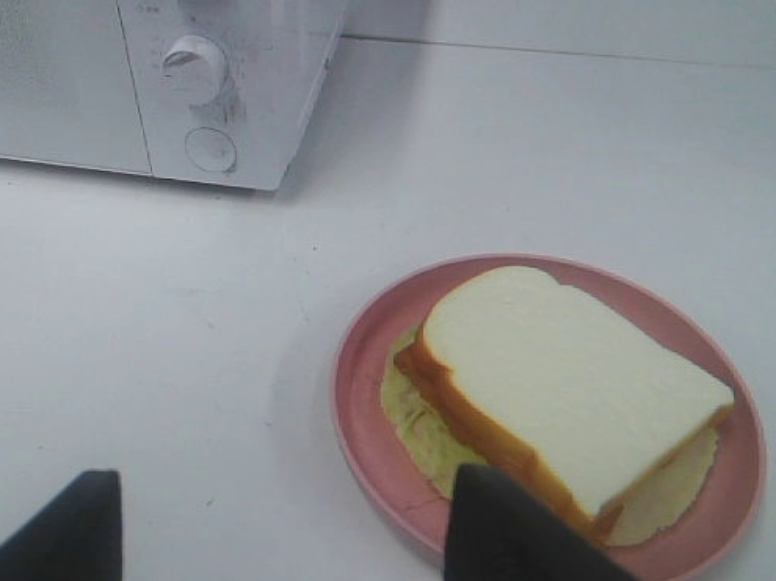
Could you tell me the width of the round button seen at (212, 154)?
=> 0.035 m
